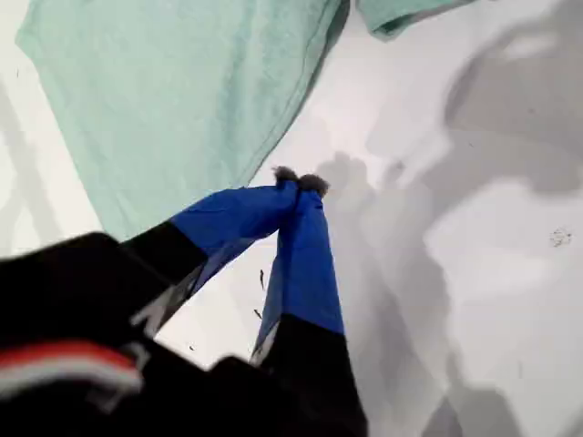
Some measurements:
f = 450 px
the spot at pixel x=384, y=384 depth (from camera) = 17.8 cm
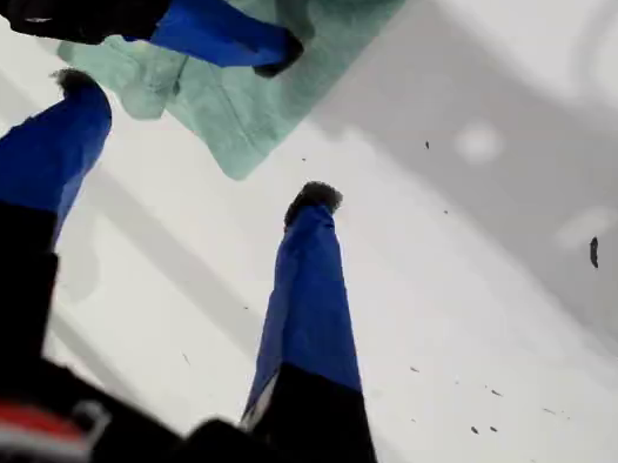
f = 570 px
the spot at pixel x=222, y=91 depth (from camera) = 23.3 cm
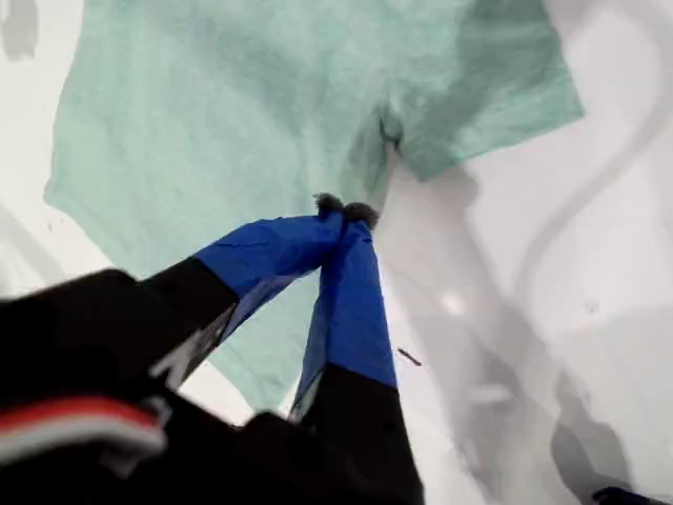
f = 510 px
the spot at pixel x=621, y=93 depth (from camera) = 21.2 cm
